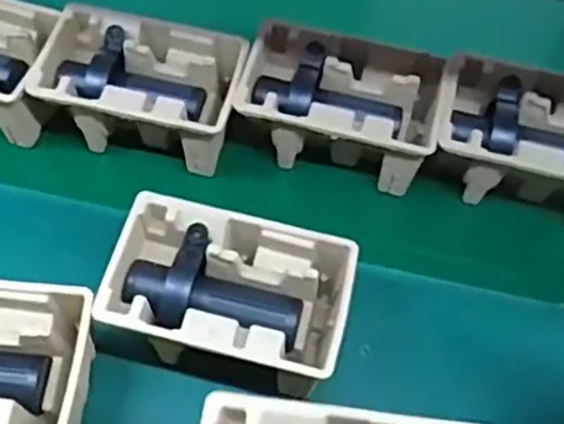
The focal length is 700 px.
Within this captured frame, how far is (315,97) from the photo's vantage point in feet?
2.644

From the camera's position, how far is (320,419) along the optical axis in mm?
539

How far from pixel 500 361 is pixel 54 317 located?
0.473 m

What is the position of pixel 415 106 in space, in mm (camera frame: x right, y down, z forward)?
(160, -126, 870)

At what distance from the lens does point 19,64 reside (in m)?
0.816

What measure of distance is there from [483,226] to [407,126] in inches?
6.26

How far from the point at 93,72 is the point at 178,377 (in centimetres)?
35.5

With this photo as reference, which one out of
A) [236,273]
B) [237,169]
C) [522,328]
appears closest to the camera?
[236,273]

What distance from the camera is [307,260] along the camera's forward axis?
27.52 inches

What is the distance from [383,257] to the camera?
92.1cm

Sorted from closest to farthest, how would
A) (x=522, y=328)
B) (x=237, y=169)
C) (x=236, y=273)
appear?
(x=236, y=273) → (x=522, y=328) → (x=237, y=169)

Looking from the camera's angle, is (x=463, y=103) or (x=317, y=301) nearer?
(x=317, y=301)

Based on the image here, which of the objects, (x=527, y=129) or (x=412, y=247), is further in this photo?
(x=412, y=247)

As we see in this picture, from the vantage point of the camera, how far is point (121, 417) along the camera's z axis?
681 mm

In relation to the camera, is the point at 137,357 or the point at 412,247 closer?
the point at 137,357

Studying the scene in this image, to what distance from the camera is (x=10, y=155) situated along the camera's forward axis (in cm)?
87.7

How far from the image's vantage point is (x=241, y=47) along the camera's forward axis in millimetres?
828

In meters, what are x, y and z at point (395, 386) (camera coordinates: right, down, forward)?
(0.121, 0.187, 0.759)

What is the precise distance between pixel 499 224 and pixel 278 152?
0.288m

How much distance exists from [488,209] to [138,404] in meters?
0.471

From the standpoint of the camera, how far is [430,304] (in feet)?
2.515

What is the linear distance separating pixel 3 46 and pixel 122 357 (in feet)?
1.331

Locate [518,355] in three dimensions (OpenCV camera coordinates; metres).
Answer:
(0.256, 0.156, 0.778)
